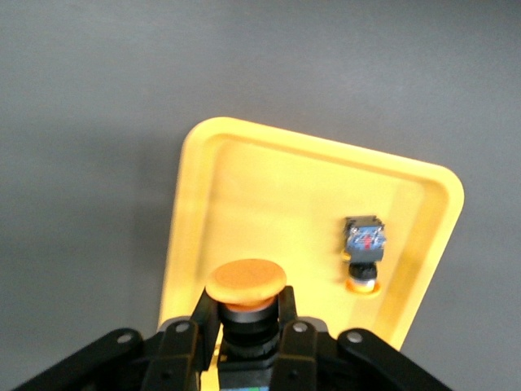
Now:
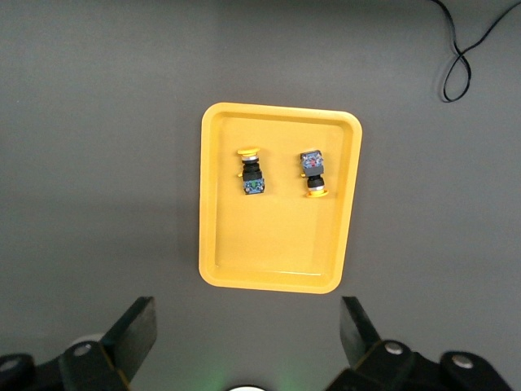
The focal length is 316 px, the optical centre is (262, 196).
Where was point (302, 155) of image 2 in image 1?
[351, 225]
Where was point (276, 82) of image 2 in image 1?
[327, 92]
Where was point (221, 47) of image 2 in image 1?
[238, 12]
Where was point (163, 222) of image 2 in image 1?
[106, 286]
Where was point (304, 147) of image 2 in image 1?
[354, 208]
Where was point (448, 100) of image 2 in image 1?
out of view
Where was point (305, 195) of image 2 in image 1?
[340, 280]
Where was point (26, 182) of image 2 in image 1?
out of view
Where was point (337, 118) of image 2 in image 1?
[426, 175]
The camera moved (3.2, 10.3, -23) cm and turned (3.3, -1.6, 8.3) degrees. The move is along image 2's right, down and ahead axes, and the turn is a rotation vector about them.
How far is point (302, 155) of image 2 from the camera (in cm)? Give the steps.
Match in image 1: (351, 225)
Lens distortion: small
With the camera's turn undone = (351, 225) rotated by (-3.3, 1.6, -8.3) degrees = (366, 230)
Disparity in y = 230 - 155 = 75 px
Pixels from centre = 230 - 196 = 34 px
Depth = (focal length * move down - pixels from centre * move ahead) / disparity = (316 * 10.3 - 34 * (-23)) / 75 = (3254.8 - (-782)) / 75 = 4036.8 / 75 = 53.8 cm
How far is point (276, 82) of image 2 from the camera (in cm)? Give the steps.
Match in image 1: (327, 92)
Lens distortion: small
With the camera's turn undone = (327, 92) rotated by (-3.3, 1.6, -8.3) degrees = (321, 102)
Disparity in x = 321 - 276 = 45 px
Pixels from centre = 321 - 262 = 59 px
Depth = (focal length * move right - pixels from centre * move ahead) / disparity = (316 * 3.2 - 59 * (-23)) / 45 = (1011.2 - (-1357)) / 45 = 2368.2 / 45 = 52.6 cm
